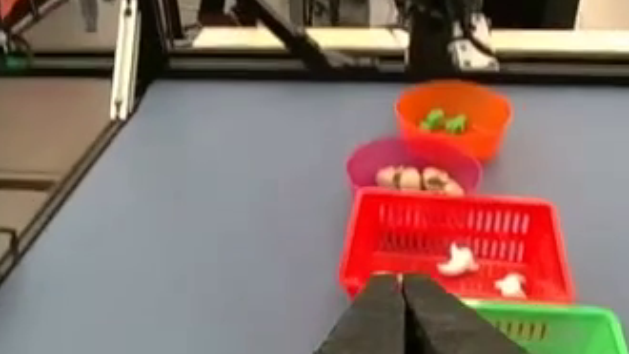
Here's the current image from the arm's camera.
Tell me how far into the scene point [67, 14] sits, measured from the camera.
Approximately 3267 millimetres
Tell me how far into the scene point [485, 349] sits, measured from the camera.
Approximately 73 millimetres
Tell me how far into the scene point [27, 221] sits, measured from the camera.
Approximately 567 millimetres
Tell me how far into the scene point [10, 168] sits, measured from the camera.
Approximately 2282 millimetres
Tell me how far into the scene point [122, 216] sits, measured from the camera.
Approximately 575 millimetres
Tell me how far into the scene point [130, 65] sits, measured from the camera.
Approximately 756 millimetres
